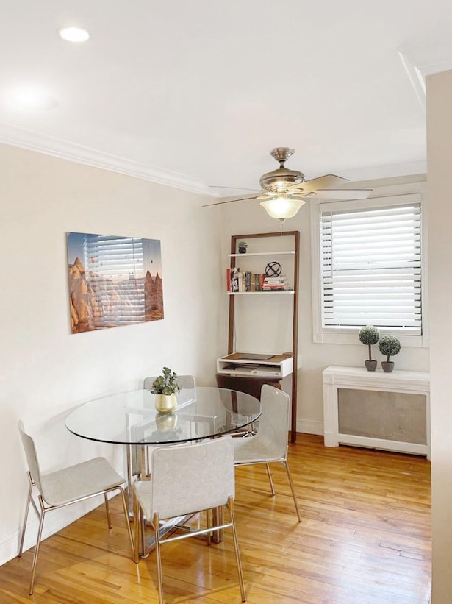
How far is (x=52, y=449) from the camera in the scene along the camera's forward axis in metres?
3.06

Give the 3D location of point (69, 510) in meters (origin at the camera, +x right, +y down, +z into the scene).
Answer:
(-1.06, 1.41, 3.18)

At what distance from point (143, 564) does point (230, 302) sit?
2.83 m

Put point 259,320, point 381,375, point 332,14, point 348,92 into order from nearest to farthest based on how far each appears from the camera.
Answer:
point 332,14, point 348,92, point 381,375, point 259,320

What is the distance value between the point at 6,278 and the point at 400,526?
288 centimetres

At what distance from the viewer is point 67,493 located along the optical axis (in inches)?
102

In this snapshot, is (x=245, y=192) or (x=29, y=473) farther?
(x=245, y=192)

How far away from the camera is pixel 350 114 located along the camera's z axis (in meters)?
2.73

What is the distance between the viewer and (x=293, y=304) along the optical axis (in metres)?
4.74

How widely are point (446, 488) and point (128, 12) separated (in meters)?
2.28

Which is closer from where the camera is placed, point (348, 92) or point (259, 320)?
point (348, 92)

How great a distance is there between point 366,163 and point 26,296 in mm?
2929

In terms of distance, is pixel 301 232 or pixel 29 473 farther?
pixel 301 232

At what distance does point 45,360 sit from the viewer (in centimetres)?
301

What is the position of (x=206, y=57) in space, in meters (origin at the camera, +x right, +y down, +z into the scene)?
(-0.08, -1.01, 1.94)

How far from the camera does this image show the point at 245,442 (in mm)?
3262

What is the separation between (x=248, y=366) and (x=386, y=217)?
76.8 inches

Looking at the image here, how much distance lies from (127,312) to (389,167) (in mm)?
2587

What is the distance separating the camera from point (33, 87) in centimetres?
220

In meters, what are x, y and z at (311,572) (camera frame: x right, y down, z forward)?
(0.46, 1.46, 2.55)

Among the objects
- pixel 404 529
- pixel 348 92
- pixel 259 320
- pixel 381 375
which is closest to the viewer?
pixel 348 92

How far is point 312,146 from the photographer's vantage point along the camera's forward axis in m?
3.42

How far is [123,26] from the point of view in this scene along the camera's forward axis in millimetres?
1682
